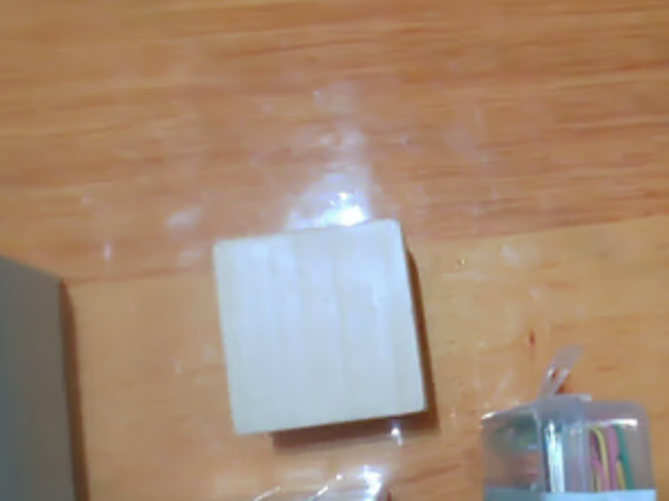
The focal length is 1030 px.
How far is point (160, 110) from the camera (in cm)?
31.3
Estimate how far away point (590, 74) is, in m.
0.315
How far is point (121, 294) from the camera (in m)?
0.309
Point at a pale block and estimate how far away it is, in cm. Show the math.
Pixel: (315, 301)
Endpoints: (224, 339), (414, 314)
Apparent size = sqrt((414 - 224)^2 + (339 - 314)^2) = 192 px
True size: about 4.8 cm
Distance = focal length * true size / apparent size = 1030 * 4.8 / 192 = 25.8 cm
